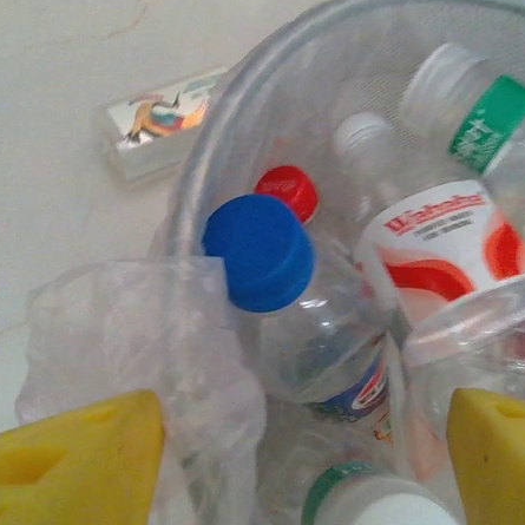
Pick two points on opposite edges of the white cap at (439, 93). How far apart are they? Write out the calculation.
Physical span ≈ 4.0 cm
Edge pixels: (417, 133), (465, 49)
Apparent span = √((465 - 417)² + (133 - 49)²) = 97 px
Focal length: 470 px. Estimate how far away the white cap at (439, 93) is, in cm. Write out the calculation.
Distance = focal length × physical span / apparent span = 470 × 4.0 / 97 = 19.4 cm
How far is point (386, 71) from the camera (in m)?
0.20
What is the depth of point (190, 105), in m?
0.37
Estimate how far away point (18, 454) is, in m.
0.07
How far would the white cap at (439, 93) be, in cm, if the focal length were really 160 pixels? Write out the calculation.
Distance = focal length × physical span / apparent span = 160 × 4.0 / 97 = 6.6 cm
